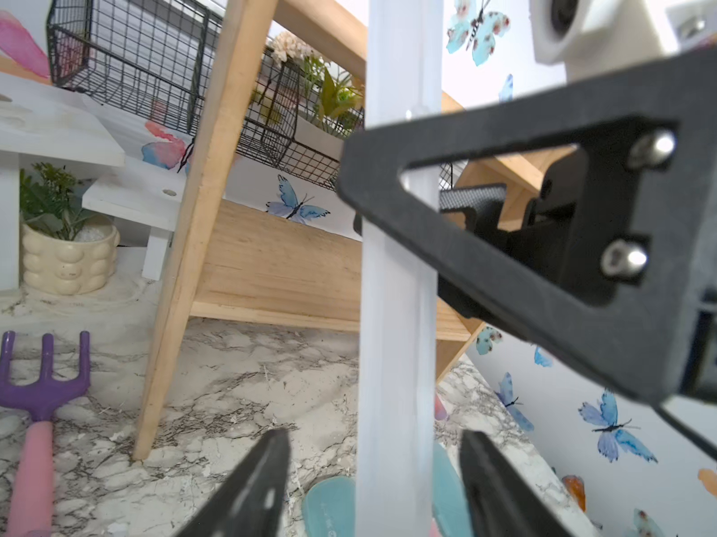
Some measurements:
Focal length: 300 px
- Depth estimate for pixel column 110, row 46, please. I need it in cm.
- It's about 41.0 centimetres away.
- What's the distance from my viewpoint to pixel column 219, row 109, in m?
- It's 0.179 metres away.
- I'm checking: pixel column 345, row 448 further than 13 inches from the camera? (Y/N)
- Y
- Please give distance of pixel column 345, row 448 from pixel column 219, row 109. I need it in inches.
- The distance is about 17.4 inches.
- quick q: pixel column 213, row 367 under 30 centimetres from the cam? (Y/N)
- N
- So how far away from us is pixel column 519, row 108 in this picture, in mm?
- Looks like 64 millimetres.
